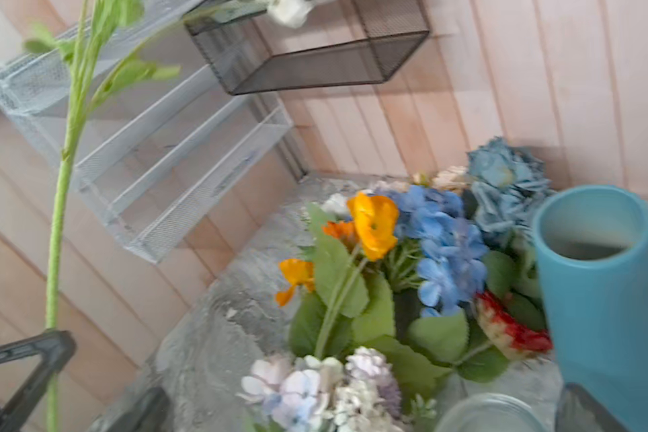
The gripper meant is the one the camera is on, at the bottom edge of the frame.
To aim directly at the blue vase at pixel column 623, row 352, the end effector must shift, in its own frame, down.
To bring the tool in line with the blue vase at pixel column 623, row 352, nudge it right.
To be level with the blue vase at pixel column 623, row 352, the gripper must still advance 13.7 centimetres.
